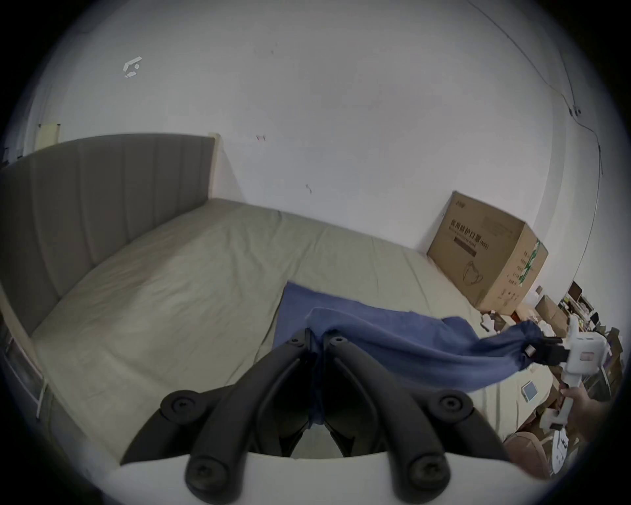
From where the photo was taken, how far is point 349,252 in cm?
81.1

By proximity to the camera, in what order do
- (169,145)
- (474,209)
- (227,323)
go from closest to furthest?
(227,323), (169,145), (474,209)

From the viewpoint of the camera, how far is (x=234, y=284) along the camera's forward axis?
1.439ft

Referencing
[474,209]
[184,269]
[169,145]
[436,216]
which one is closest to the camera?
[184,269]

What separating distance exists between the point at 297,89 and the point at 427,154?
83.9 cm

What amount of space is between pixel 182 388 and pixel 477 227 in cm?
131.2

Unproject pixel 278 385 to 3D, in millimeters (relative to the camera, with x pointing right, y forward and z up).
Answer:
(-15, 61, -52)

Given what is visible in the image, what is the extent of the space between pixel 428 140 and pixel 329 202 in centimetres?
74.3

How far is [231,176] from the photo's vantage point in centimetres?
96.6

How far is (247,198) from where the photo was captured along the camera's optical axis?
1034 millimetres

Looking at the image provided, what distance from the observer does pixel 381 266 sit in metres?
0.78

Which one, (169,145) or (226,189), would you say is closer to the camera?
(169,145)

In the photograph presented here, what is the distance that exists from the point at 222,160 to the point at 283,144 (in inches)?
14.73

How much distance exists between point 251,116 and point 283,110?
0.597 ft

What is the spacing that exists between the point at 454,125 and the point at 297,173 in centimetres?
107.6

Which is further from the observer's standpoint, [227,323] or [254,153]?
[254,153]

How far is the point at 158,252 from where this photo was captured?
1.426 feet

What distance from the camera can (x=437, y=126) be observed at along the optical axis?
2.660 feet

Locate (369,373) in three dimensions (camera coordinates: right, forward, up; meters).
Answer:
(0.022, 0.063, -0.048)

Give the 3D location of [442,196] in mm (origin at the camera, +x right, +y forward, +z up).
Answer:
(845, 1028, 379)

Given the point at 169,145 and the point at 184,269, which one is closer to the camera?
the point at 184,269

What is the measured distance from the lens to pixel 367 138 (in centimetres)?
88.5

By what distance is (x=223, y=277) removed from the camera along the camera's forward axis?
17.63 inches
